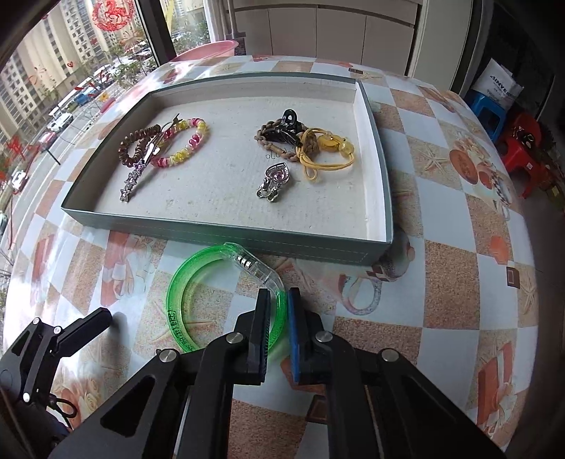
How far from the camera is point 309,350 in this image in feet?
0.25

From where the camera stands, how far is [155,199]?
6.56 inches

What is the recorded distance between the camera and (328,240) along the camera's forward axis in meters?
0.11

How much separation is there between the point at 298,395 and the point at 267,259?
0.09m

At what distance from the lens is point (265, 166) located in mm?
169

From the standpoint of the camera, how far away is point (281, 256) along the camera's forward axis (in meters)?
0.14

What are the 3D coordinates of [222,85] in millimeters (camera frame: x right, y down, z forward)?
(-68, -197, 217)

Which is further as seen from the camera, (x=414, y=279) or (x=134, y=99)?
(x=134, y=99)

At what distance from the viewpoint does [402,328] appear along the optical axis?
0.11 metres

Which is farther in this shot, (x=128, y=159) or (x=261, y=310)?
(x=128, y=159)

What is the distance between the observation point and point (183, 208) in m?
0.16

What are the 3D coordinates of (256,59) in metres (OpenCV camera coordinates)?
(-0.039, -0.355, 0.312)

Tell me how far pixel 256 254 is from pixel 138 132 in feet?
0.57

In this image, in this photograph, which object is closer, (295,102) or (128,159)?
(128,159)

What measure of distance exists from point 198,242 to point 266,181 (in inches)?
2.58

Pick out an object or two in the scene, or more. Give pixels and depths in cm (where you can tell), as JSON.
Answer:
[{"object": "tray", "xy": [247, 235], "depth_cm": 11.6}, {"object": "bangle", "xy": [184, 297]}, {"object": "heart charm", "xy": [275, 180], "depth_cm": 15.4}, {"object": "pink basin", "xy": [208, 48]}]

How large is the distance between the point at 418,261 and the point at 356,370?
0.351ft

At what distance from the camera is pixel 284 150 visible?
17.6cm
